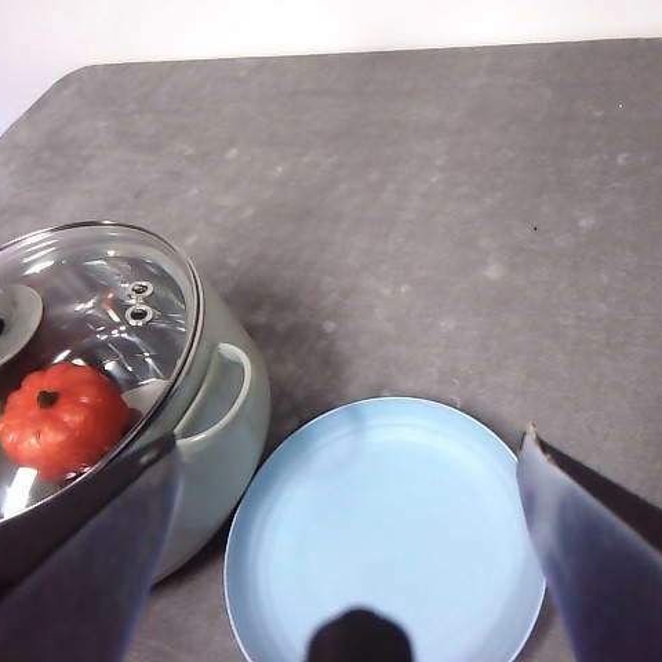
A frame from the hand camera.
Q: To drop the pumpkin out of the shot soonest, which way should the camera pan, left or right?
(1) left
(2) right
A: (2) right
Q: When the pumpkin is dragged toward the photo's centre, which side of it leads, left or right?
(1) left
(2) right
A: (2) right
